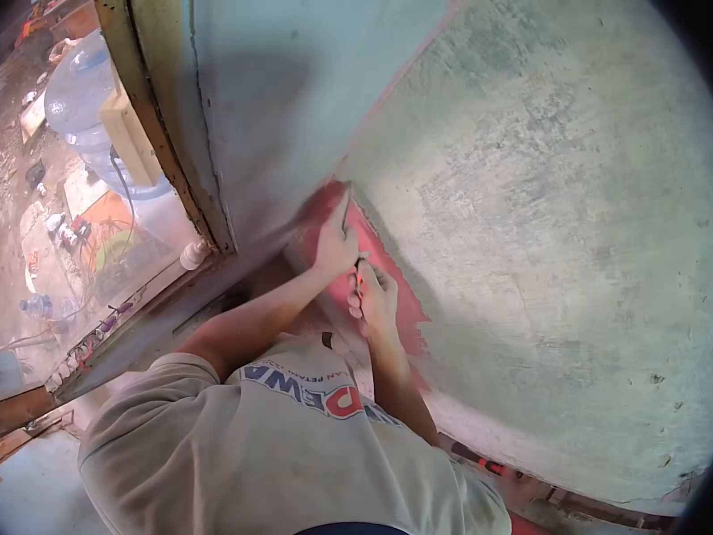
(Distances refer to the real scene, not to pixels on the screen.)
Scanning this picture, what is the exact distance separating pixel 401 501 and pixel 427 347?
1.855 ft

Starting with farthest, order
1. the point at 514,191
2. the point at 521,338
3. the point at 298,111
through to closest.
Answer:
the point at 521,338 > the point at 514,191 > the point at 298,111

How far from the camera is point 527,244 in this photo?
0.305 m

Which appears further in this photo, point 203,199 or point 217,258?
point 217,258

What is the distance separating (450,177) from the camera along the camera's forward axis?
0.349 meters

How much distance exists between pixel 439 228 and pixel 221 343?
37.6 cm

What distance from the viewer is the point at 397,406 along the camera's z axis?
0.414m

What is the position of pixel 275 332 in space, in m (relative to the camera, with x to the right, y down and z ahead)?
(-0.128, 0.103, 0.412)

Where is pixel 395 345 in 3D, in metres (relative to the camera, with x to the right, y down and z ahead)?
(0.064, 0.126, 0.434)

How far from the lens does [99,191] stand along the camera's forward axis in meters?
0.684

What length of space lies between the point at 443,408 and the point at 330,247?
2.421 ft

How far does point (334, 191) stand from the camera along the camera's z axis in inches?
25.81

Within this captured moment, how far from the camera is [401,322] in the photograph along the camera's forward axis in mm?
738

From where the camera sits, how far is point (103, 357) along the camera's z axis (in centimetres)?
51.7

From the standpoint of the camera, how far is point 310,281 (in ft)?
1.461

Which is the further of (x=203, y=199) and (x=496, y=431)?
(x=496, y=431)

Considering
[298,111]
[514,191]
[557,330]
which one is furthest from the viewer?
[557,330]

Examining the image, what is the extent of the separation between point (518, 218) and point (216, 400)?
38.4 centimetres

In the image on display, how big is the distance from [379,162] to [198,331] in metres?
0.387

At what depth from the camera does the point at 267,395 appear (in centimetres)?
23.7

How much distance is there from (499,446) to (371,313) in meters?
0.666

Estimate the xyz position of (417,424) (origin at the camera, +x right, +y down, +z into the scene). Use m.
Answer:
(0.112, 0.269, 0.412)
